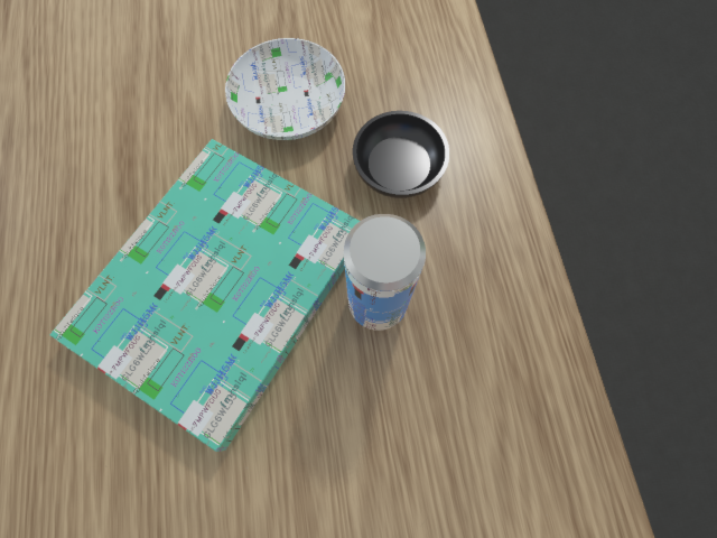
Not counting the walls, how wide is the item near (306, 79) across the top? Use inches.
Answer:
5 inches
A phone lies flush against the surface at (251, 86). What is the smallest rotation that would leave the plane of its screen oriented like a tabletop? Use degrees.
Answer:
33°
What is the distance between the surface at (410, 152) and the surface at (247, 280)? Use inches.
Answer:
8 inches
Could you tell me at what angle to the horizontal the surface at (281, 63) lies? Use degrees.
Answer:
36°
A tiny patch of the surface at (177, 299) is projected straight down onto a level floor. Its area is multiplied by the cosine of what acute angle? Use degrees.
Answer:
0°
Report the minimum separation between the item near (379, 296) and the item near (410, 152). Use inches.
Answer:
3 inches
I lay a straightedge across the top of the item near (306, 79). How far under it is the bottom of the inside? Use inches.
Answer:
1 inch
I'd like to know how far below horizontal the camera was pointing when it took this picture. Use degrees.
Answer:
71°
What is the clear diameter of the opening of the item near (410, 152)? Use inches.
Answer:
3 inches
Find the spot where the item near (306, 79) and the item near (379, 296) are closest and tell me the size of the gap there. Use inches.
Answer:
6 inches
